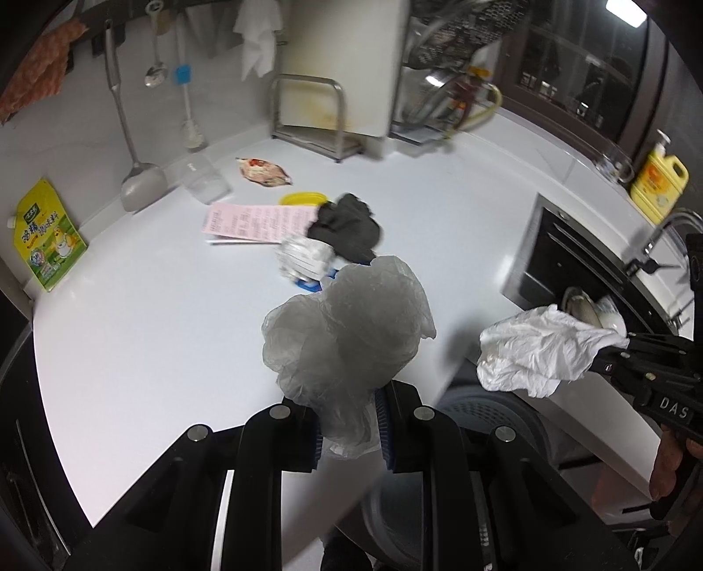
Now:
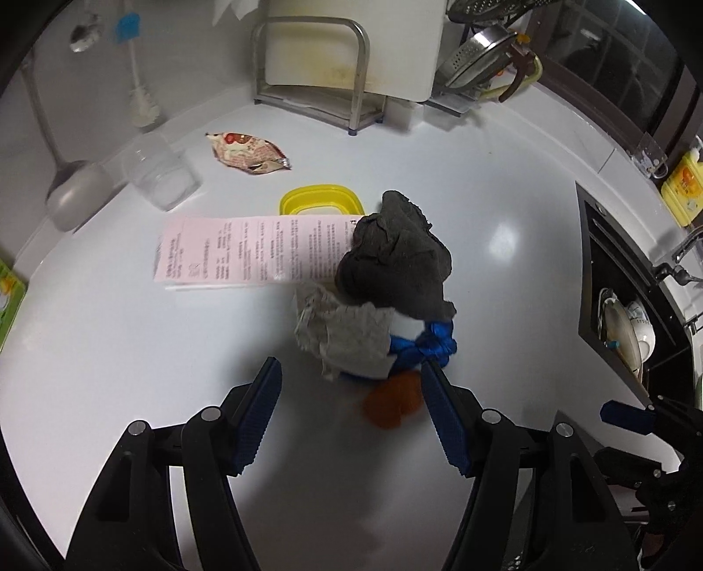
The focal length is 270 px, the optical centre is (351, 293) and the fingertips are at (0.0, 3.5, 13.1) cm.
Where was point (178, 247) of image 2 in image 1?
[218, 217]
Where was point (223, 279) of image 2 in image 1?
[243, 236]
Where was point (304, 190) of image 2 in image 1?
[296, 195]
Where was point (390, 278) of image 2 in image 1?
[332, 234]
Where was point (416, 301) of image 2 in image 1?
[345, 246]
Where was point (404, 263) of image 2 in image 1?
[342, 228]
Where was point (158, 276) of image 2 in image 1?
[205, 230]
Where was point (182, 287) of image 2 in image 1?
[217, 241]
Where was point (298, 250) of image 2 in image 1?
[287, 224]
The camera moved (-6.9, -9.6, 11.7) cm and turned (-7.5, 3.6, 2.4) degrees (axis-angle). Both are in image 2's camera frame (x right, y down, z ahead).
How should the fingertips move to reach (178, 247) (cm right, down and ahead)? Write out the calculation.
Same point in image 1: (218, 217)
Lens distortion: too large to triangulate
Depth ≈ 16.3 cm
Right of the camera ≈ -12.4 cm
Down from the camera ≈ -3.3 cm
Offset = (right, down, depth) − fingertips = (-12.4, -3.3, 16.3) − (0.0, 3.5, 13.1) = (-12.4, -6.8, 3.2) cm
Between the fingers? no
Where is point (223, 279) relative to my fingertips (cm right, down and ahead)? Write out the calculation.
Same point in image 1: (243, 236)
Lens distortion: too large to triangulate
Depth ≈ 17.8 cm
Right of the camera ≈ -9.1 cm
Down from the camera ≈ -1.0 cm
Offset = (right, down, depth) − fingertips = (-9.1, -1.0, 17.8) − (0.0, 3.5, 13.1) = (-9.1, -4.5, 4.7) cm
Between the fingers? no
